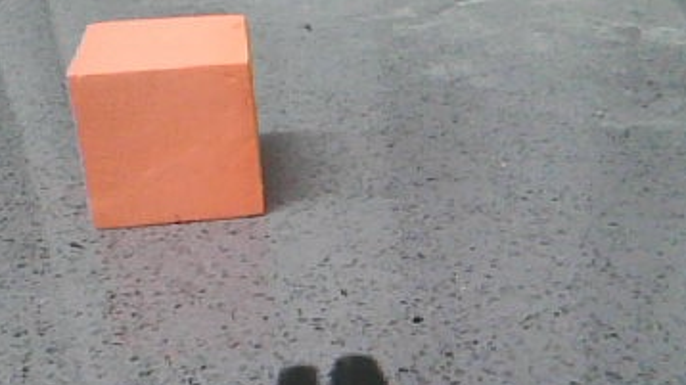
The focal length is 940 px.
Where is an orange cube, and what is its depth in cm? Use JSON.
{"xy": [160, 87], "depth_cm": 31.8}
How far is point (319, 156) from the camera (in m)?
0.388
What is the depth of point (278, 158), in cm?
38.8
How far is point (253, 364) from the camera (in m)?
0.264
